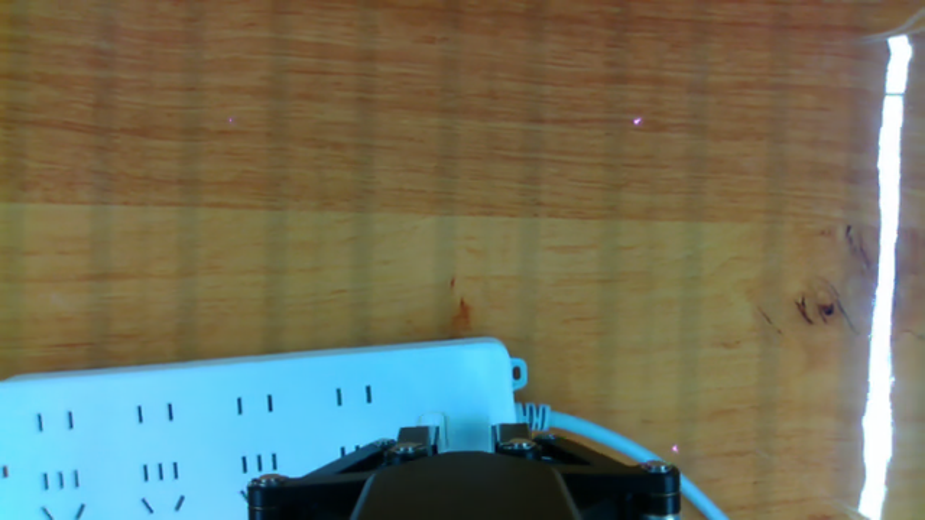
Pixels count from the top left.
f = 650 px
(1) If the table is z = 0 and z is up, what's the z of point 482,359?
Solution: It's 1.1 in up.
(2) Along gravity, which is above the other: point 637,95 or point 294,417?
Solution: Point 294,417 is higher.
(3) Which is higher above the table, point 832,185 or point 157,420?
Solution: It's point 157,420.
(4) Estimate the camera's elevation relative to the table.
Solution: It's 12.2 in up.
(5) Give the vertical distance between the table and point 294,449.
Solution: Its height is 1.1 in.
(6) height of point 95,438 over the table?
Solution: It's 1.1 in up.
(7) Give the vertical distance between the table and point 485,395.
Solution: Its height is 1.1 in.
